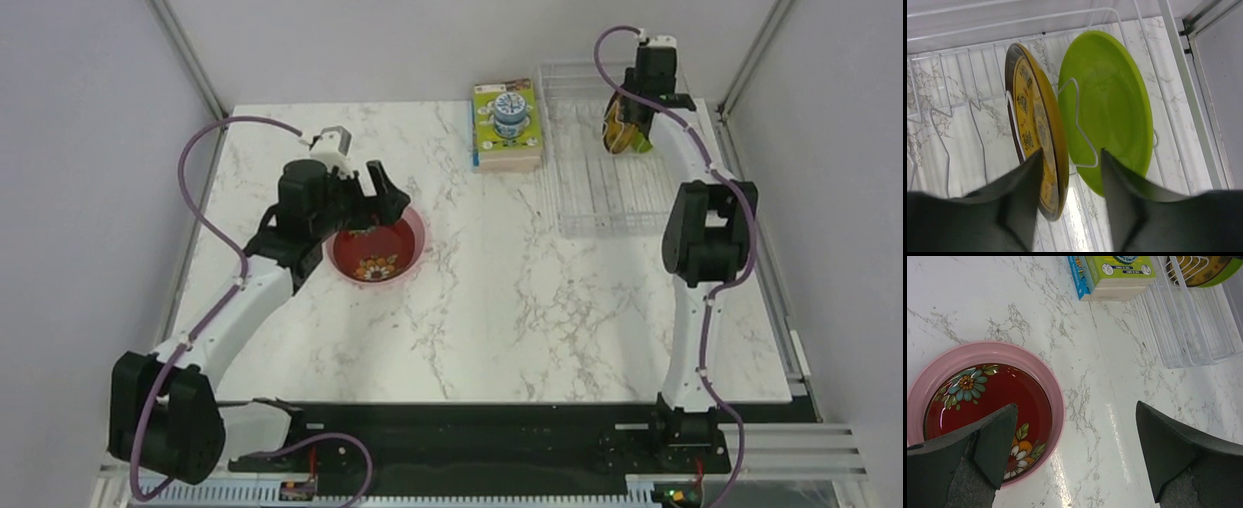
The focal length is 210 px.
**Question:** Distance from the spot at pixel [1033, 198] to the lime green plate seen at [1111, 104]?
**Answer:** 9.6 centimetres.

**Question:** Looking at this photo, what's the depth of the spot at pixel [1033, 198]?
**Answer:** 10.9 centimetres.

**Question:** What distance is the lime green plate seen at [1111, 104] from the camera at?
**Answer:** 16.7 centimetres.

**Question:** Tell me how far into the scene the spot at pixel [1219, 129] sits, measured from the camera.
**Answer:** 31.7 centimetres.

